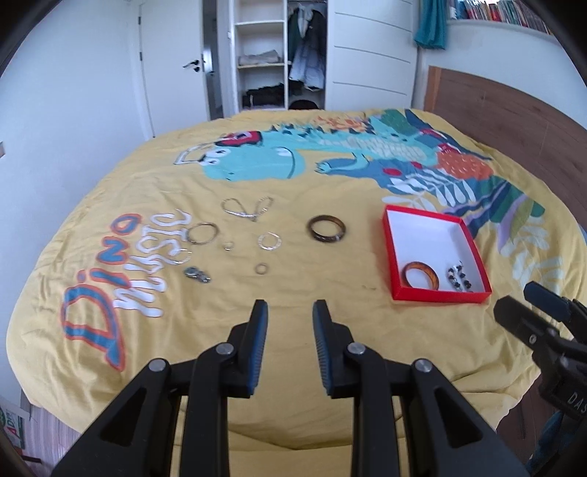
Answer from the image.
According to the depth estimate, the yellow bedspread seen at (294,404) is 22 centimeters from the camera.
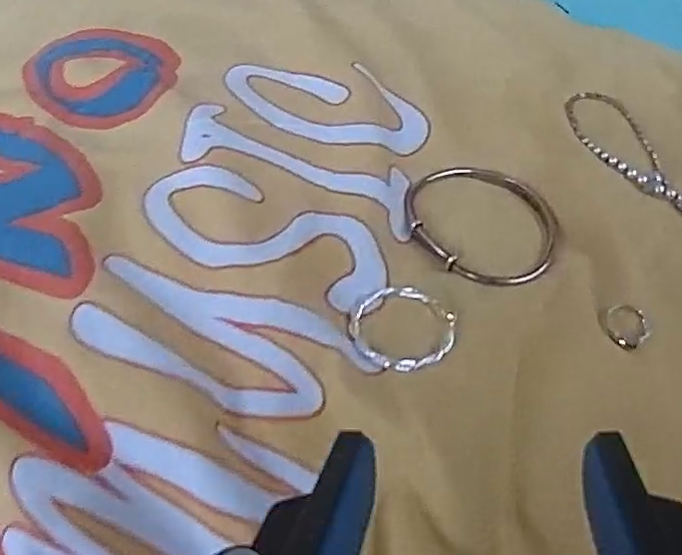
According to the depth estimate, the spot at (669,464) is 19 centimeters from the camera.
